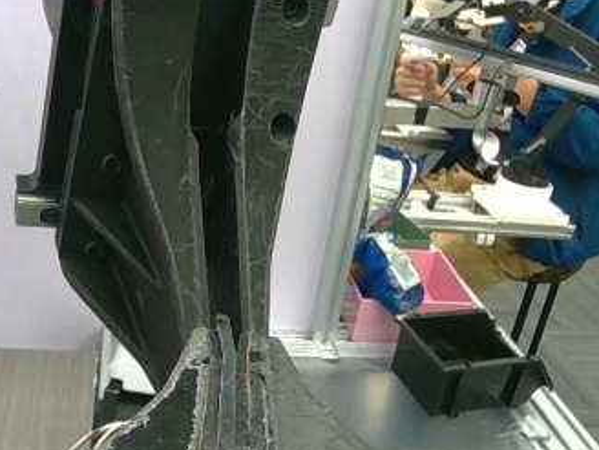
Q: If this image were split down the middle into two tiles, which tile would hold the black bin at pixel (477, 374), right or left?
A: right
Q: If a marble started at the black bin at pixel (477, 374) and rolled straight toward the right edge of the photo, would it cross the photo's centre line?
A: no
